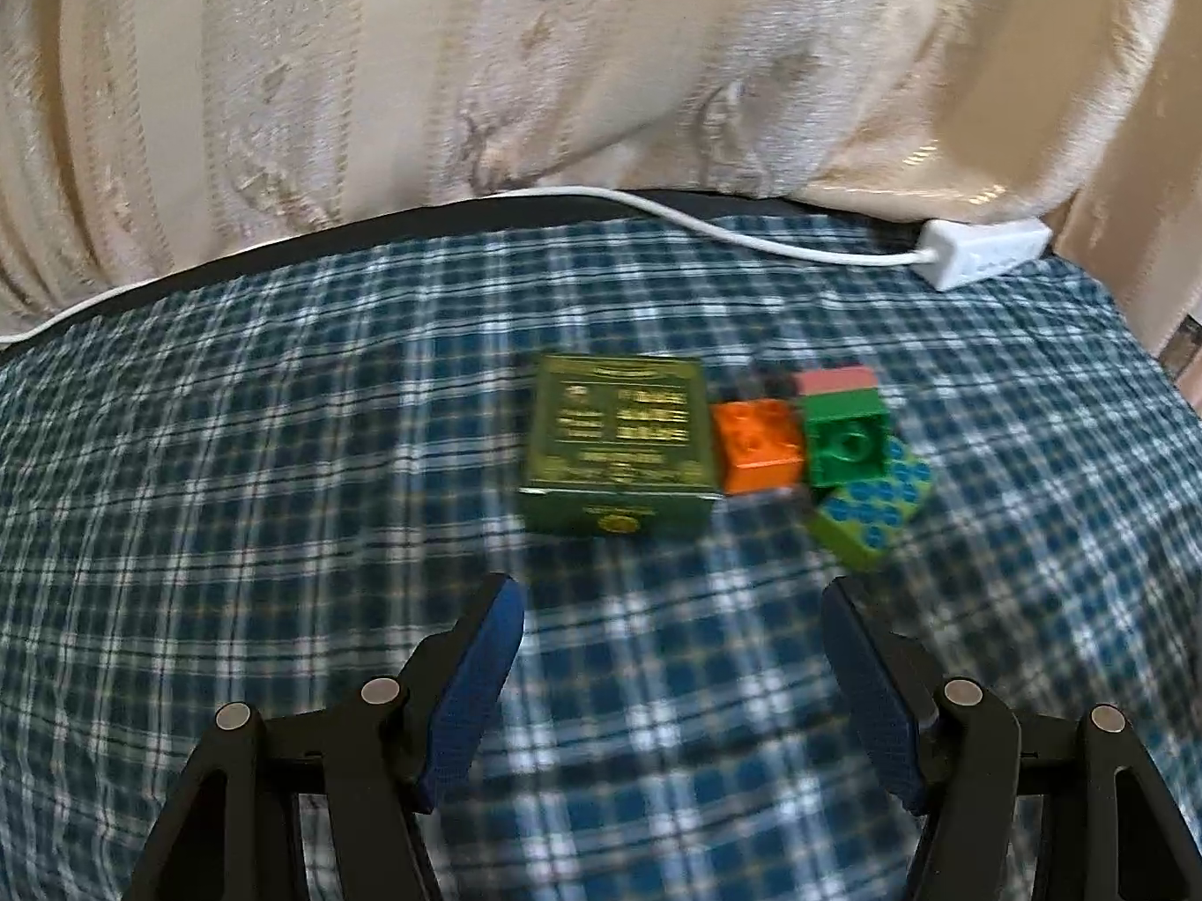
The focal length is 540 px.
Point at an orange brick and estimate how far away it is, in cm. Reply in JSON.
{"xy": [760, 446], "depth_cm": 20.3}
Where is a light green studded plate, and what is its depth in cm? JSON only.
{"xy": [879, 513], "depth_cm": 19.7}
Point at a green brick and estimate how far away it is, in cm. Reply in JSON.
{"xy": [848, 446], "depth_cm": 20.2}
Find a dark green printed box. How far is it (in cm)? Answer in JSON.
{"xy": [619, 446], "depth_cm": 18.4}
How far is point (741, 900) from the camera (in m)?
0.117
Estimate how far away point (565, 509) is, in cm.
17.8
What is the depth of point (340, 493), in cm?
19.0
